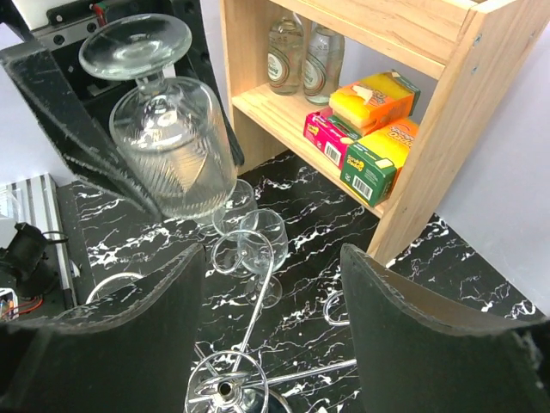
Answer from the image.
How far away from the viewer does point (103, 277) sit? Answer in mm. ~633 mm
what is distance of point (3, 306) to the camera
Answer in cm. ~59 cm
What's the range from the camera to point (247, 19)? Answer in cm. ~57 cm
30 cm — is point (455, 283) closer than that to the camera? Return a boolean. false
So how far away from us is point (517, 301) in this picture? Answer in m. ~0.63 m
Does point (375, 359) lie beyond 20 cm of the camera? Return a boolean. false
